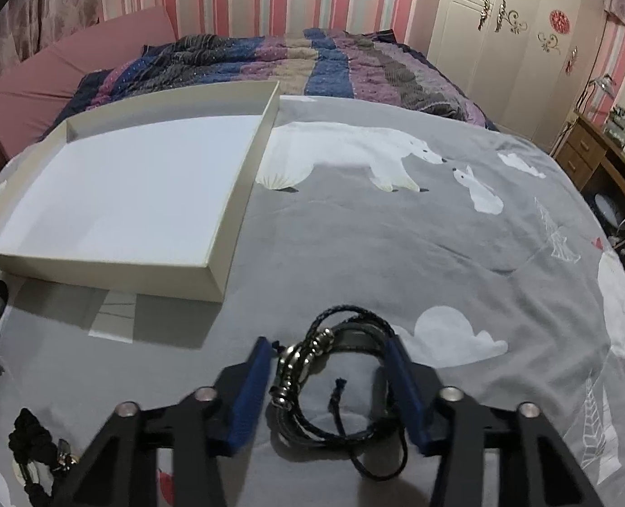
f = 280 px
Depth estimate for the spot at pixel [318, 62], please. Give it in cm. Leave out the unit.
Answer:
110.1
What's the depth to the grey bedspread located at [484, 261] (cm)? Leave out the unit.
Answer:
16.7
When you look at this picture and think about how far things are from the camera, which would you say is nearer, the spot at pixel [329, 481] or the spot at pixel [317, 99]?
Answer:
spot at pixel [329, 481]
Distance, the spot at pixel [500, 405] to the grey bedspread located at [484, 261] (cm)? Leave out the unit.
Answer:
9.9
the spot at pixel [455, 107] vs the spot at pixel [500, 405], which is further away
Answer:
spot at pixel [455, 107]
